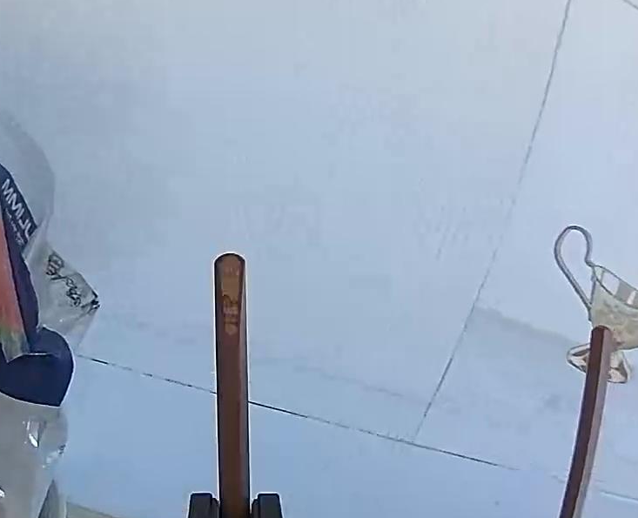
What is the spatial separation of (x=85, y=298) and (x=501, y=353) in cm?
22.5

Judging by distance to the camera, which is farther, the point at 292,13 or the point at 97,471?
the point at 97,471

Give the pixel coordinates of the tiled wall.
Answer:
(325, 120)

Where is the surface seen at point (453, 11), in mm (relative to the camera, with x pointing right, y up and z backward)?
(69, 126, -244)

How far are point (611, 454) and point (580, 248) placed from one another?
0.501 ft

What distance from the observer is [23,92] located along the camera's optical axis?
0.818 ft

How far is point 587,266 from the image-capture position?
0.28m

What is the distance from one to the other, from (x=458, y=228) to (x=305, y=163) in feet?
0.28

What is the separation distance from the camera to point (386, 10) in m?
0.24

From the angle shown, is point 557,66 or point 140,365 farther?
point 140,365

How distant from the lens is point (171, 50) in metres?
0.25

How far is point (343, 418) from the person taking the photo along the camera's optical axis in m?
0.31

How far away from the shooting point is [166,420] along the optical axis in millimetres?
305

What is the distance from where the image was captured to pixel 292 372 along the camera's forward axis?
298 mm

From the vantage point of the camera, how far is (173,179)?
0.27 meters

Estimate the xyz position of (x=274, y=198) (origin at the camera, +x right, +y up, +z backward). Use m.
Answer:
(-0.022, 0.031, -0.270)

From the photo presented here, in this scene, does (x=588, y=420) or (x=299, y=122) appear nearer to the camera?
(x=588, y=420)

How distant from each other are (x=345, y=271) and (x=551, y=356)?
0.14 meters
